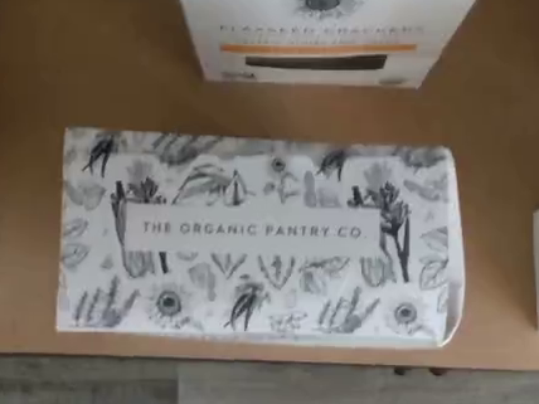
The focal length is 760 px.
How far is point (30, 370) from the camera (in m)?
0.485
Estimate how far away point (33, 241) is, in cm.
41.9
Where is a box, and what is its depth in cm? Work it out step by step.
Position in the image: (287, 5)
Opposite edges: (184, 8), (469, 8)
Size in pixels = 469 − 184 = 285 px
Actual size ≈ 11.7 cm
Depth = focal length × actual size ÷ size in pixels = 760 × 11.7 ÷ 285 = 31.2 cm
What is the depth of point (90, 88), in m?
0.427
